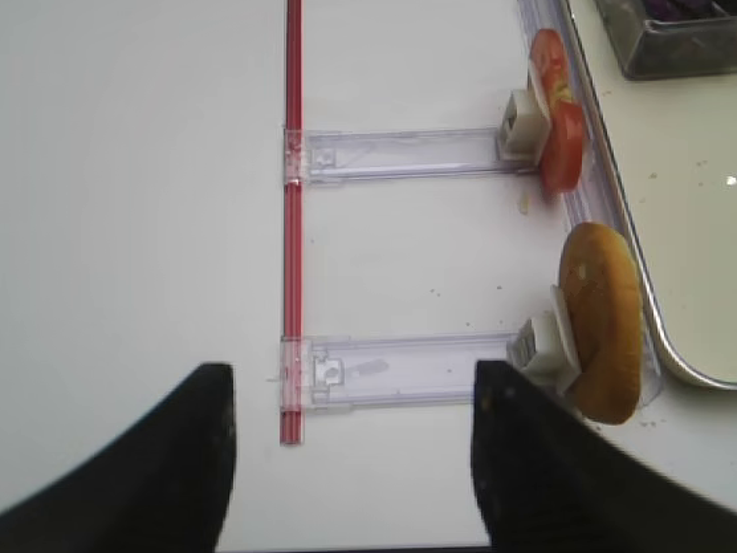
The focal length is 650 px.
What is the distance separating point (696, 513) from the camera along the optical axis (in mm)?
70

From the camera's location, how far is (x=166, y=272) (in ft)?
1.201

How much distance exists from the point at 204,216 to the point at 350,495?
0.179 meters

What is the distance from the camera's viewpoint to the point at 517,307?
357mm

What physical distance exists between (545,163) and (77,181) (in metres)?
0.280

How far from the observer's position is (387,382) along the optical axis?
338mm

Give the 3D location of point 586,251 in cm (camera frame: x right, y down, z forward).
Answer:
(9.5, -1.1, 28.5)

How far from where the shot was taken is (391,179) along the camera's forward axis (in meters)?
0.395

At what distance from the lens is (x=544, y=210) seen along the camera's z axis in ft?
1.264

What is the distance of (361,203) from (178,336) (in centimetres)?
13.0

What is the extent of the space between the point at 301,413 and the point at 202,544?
0.232 m

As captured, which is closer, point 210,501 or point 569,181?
point 210,501

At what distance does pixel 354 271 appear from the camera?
14.45 inches

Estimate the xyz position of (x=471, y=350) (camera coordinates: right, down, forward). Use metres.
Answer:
(0.054, 0.039, 0.346)

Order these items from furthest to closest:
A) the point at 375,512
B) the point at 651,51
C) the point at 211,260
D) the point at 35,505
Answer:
1. the point at 651,51
2. the point at 211,260
3. the point at 375,512
4. the point at 35,505

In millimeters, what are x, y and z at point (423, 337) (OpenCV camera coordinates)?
(29, 33, 349)

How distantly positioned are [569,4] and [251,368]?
12.48 inches

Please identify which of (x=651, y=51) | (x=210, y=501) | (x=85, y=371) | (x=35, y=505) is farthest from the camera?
(x=651, y=51)

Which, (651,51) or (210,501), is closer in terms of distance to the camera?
(210,501)

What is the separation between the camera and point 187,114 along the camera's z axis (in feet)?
1.368

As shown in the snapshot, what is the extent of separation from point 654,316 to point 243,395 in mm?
212

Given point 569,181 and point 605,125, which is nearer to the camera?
point 569,181

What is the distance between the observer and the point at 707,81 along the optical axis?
16.82 inches
